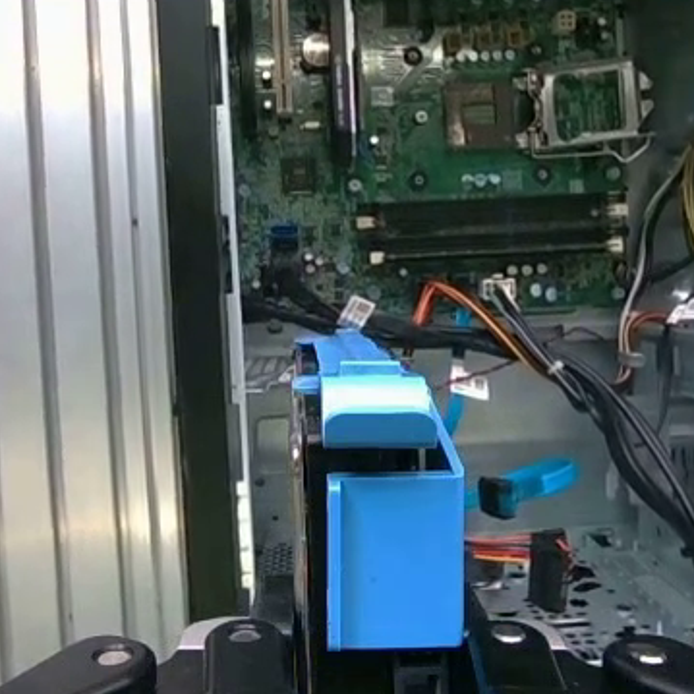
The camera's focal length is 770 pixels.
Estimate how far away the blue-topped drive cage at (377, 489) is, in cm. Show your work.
Actual span: about 2.4 cm
Opposite edges: (303, 491), (463, 488)
Span in the image = sqrt((463 - 303)^2 + (491 - 488)^2) = 160 px
Depth = focal length * actual span / span in the image = 770 * 2.4 / 160 = 11.6 cm
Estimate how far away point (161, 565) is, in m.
0.483
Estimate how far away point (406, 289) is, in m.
0.457
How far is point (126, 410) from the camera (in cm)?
48.0
